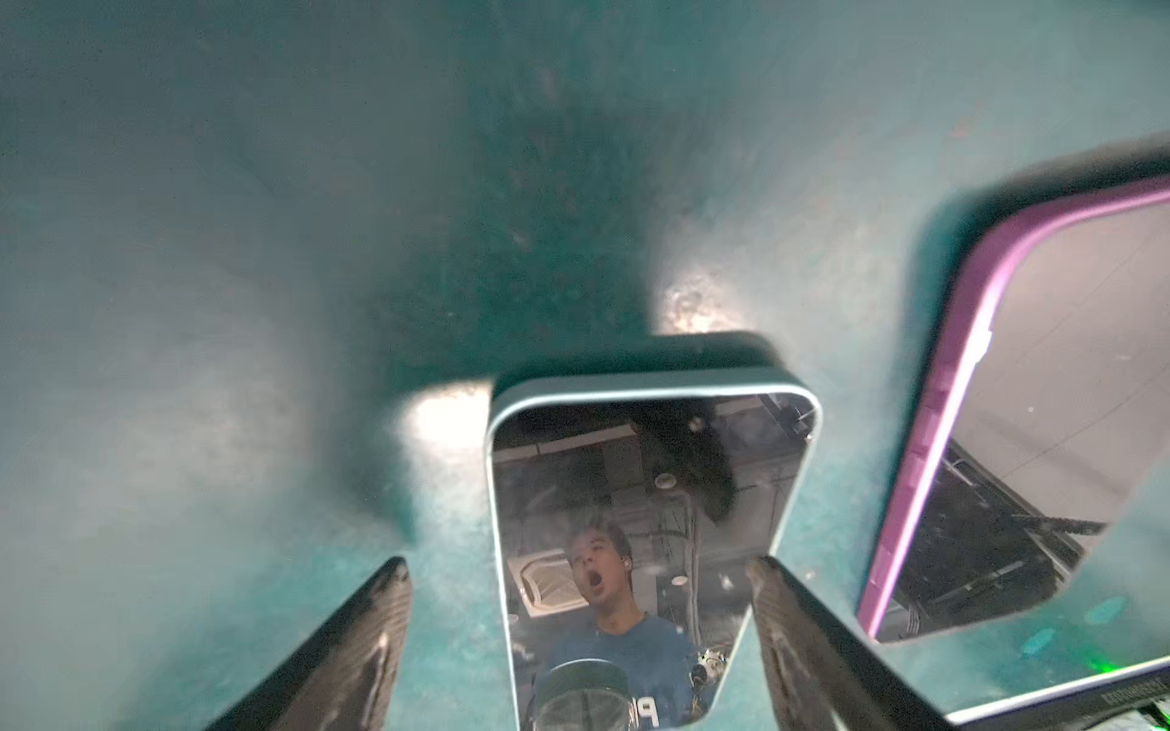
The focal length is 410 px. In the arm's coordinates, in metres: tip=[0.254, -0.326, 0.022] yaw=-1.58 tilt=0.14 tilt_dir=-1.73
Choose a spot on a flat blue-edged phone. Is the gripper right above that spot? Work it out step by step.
Flat blue-edged phone: pixel (646, 506)
Spot straight below the gripper: (567, 544)
Error right in the image ≈ 0.020 m
Error up in the image ≈ 0.011 m
Image right, in the arm's axes = (cos(yaw), sin(yaw)) = (cos(-1.58), sin(-1.58)) = (-0.009, -1.000)
Image up, in the arm's axes = (-sin(yaw), cos(yaw)) = (1.000, -0.009)
Move = error right * image right + error up * image up = 0.020 * (-0.009, -1.000) + 0.011 * (1.000, -0.009) = (0.011, -0.020) m
Target = tip + move = (0.254, -0.326) + (0.011, -0.020) = (0.265, -0.346) m
Length of the move = sqrt(0.011^2 + (-0.020)^2) = 0.023 m
Lined up (within 0.02 m)? 0.023 >= 0.02, so no
